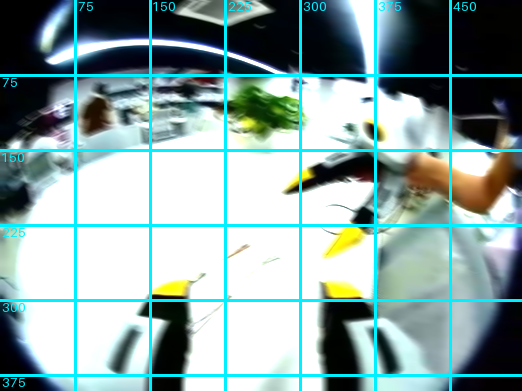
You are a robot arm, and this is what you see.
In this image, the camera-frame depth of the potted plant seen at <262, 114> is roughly 678 mm.
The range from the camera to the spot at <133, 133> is 1008 mm.
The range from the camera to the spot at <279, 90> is 4700 mm.
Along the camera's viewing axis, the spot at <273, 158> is 735 mm out.
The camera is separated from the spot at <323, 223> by 363 mm.
